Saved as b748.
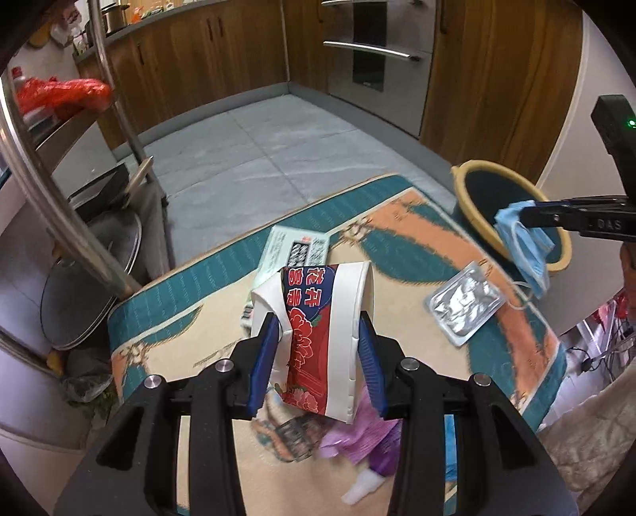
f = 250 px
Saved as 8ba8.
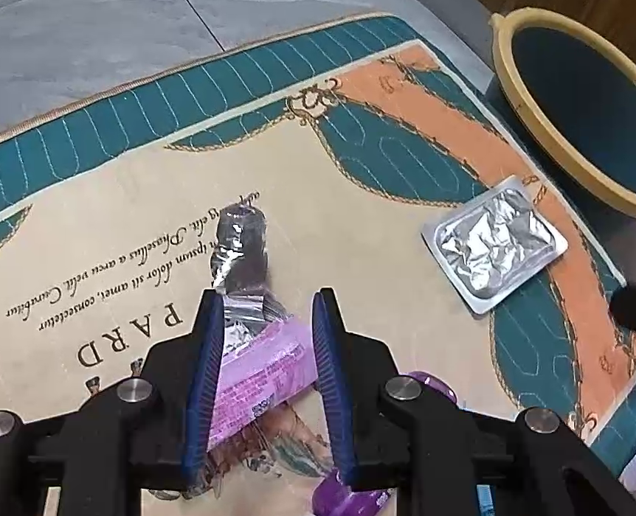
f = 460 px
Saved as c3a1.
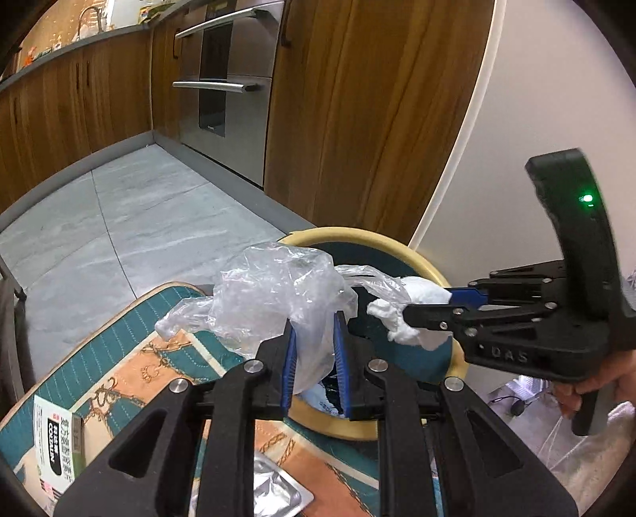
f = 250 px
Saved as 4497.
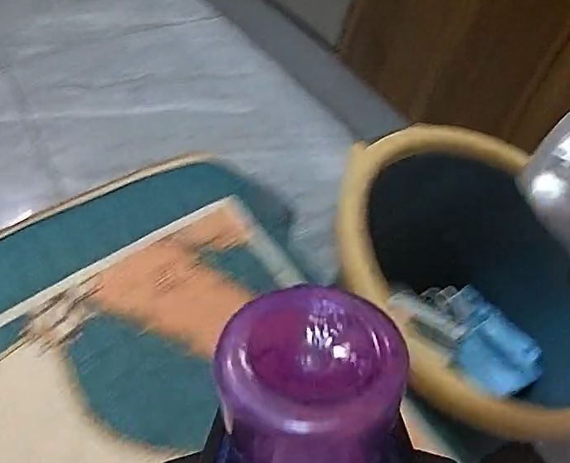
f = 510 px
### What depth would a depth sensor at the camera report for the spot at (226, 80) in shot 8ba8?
12.1in

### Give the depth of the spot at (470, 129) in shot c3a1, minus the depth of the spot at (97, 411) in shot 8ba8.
5.1in

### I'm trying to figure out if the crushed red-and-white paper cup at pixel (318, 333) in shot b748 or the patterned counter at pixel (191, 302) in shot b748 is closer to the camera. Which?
the crushed red-and-white paper cup

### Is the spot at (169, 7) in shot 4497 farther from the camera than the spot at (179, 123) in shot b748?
no

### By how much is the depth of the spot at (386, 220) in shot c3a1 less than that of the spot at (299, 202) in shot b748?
9.3in

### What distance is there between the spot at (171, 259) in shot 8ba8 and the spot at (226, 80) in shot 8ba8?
5.7in

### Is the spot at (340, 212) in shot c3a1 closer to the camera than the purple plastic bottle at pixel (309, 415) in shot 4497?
no

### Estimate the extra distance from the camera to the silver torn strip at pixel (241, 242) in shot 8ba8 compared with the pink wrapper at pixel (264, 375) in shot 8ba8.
2.3in

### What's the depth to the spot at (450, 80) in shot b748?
18.2in

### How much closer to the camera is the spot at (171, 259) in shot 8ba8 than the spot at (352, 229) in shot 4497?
2.3in

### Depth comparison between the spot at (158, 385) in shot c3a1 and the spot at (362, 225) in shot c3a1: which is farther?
the spot at (362, 225) in shot c3a1

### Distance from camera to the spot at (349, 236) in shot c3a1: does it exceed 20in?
no

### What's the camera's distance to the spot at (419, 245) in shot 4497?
18.6in

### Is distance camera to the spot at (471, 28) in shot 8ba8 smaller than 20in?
no

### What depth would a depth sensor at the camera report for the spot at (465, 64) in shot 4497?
22.8in

